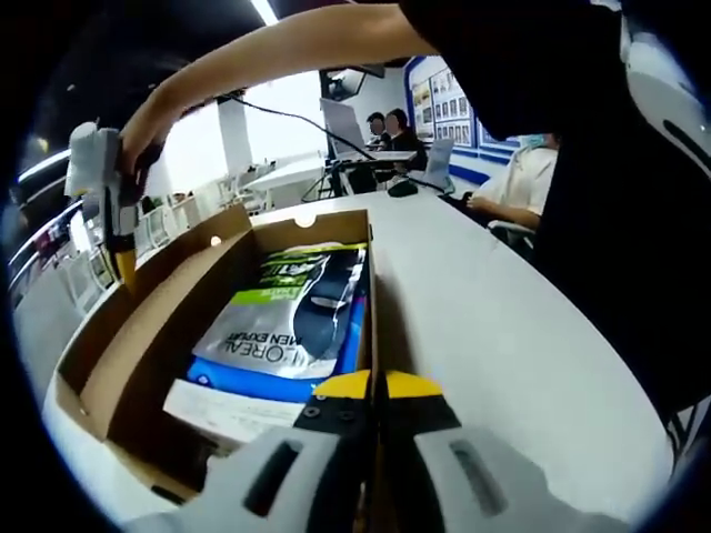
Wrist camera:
Operator: Of the two, the spot at column 247, row 153 and the blue wall @ column 471, row 143, which one is farther back?
Robot: the spot at column 247, row 153
Operator: how far is the blue wall @ column 471, row 143 from the spot at column 312, row 103 in real life
[feet]
Robot: 9ft
Operator: Camera distance of the spot at column 512, row 202? [feet]
Robot: 3ft
